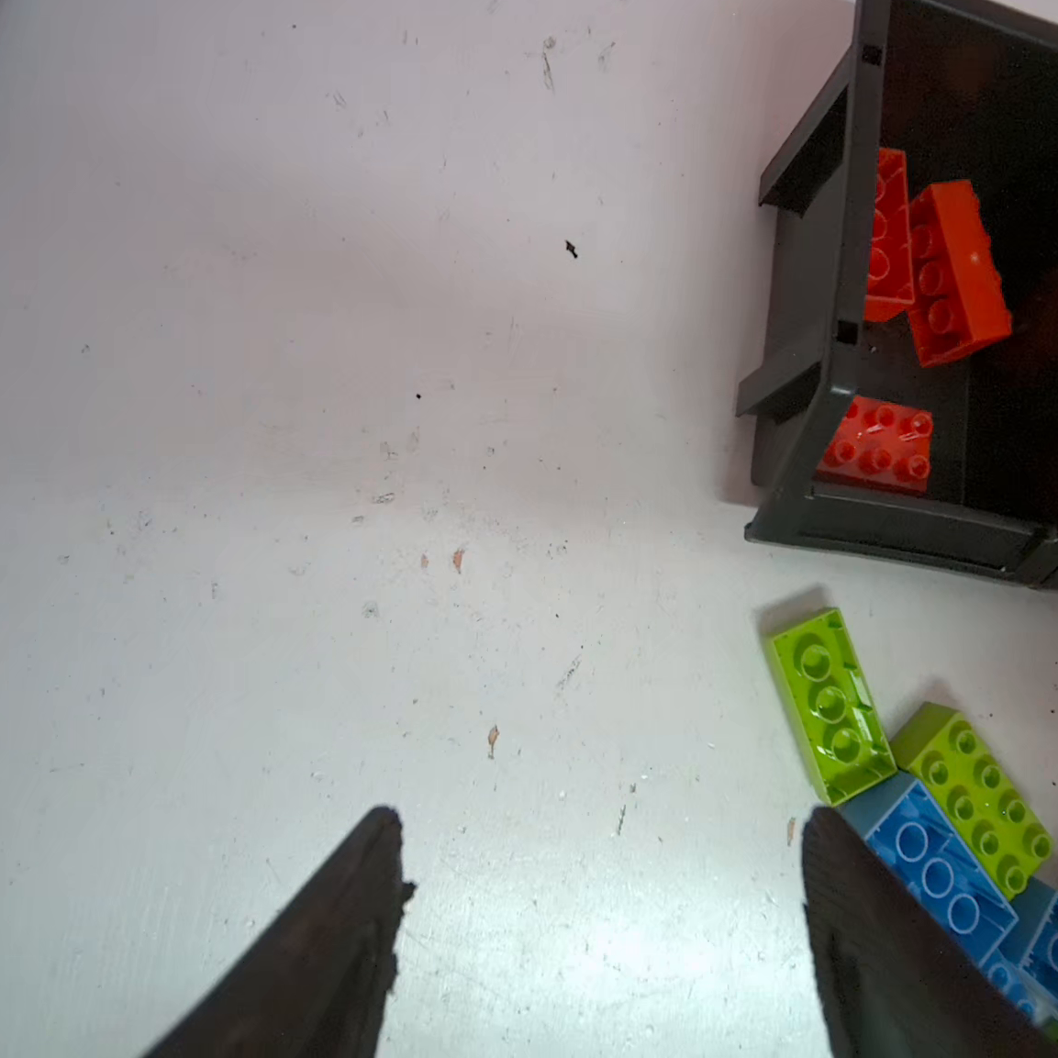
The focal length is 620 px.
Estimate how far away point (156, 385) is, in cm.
22.3
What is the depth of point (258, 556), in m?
0.223
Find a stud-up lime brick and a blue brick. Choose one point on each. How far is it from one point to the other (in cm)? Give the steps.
Stud-up lime brick: at (936, 746), depth: about 24.1 cm
Blue brick: at (893, 815), depth: about 23.8 cm
Difference across the image: about 3.0 cm
Depth difference = 24.1 - 23.8 = 0.3 cm
Straight-line distance = sqrt(difference across the image^2 + depth difference^2) = sqrt(3.0^2 + 0.3^2) = 3.0 cm
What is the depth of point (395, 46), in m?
0.255
